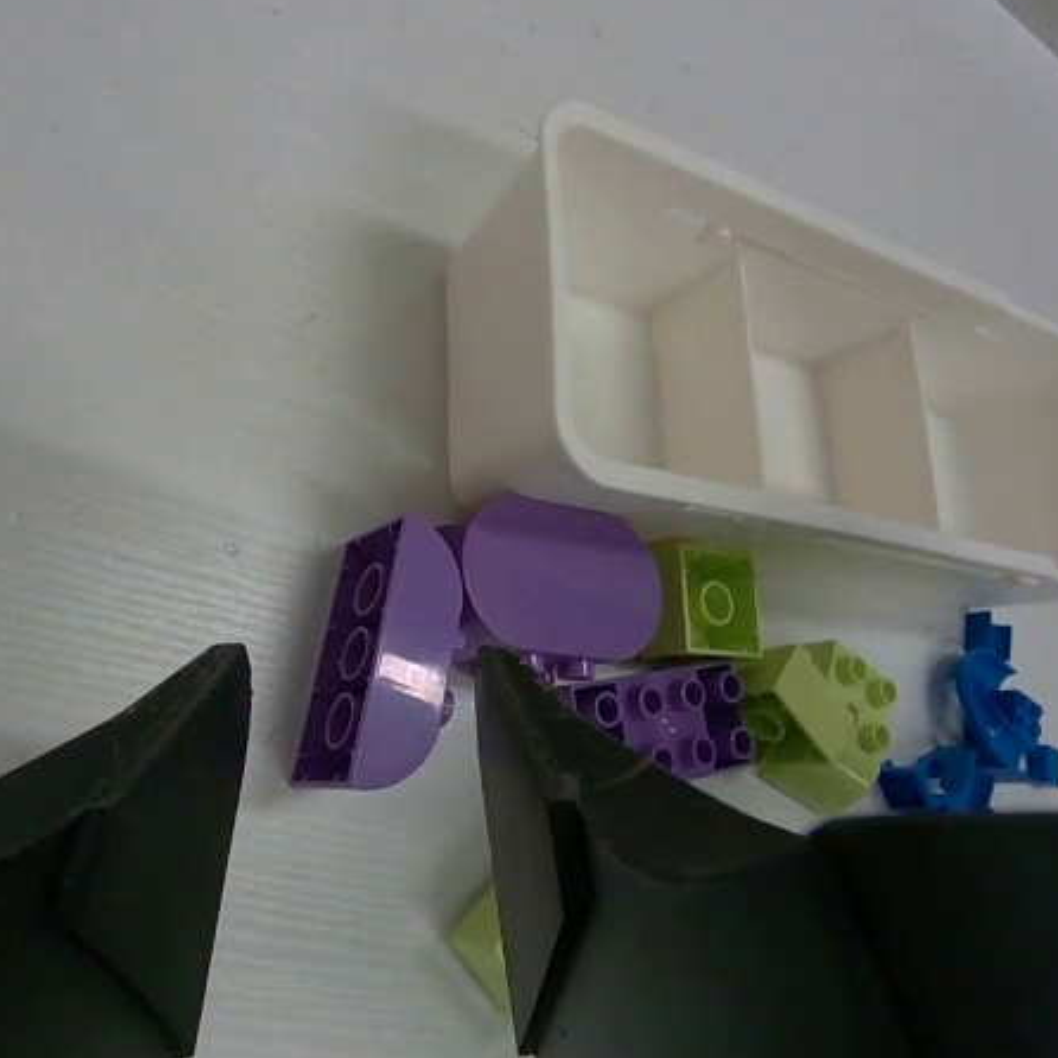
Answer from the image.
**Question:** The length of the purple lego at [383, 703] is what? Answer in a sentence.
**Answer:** Along its longest axis, the purple lego at [383, 703] measures 0.062 m.

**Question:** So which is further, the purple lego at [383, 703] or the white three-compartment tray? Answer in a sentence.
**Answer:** Depth comparison of the purple lego at [383, 703] and the white three-compartment tray: the farther is the white three-compartment tray.

